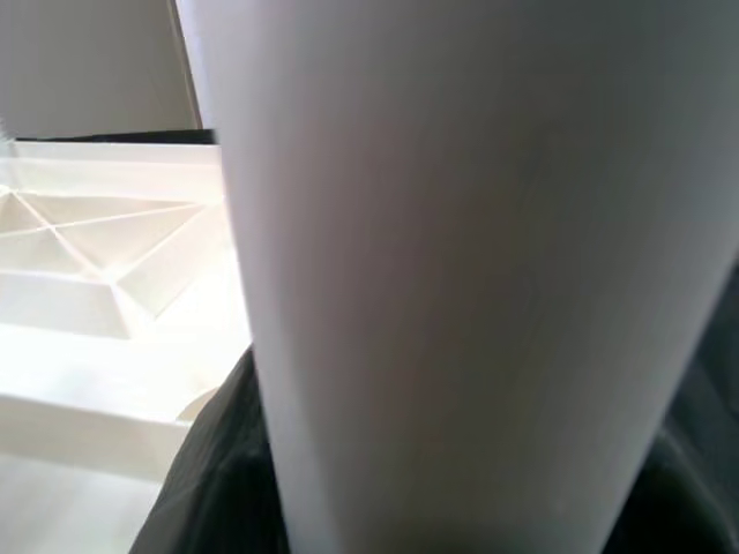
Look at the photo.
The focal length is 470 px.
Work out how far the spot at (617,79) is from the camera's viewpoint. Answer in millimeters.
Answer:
Approximately 39 mm.
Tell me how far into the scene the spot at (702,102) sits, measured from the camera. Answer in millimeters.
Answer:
Approximately 41 mm.
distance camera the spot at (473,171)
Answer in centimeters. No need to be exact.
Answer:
Approximately 4 cm.
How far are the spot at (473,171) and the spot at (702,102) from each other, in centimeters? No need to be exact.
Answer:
Approximately 2 cm.
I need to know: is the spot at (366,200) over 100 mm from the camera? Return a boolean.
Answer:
False
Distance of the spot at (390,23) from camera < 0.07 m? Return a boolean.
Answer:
True
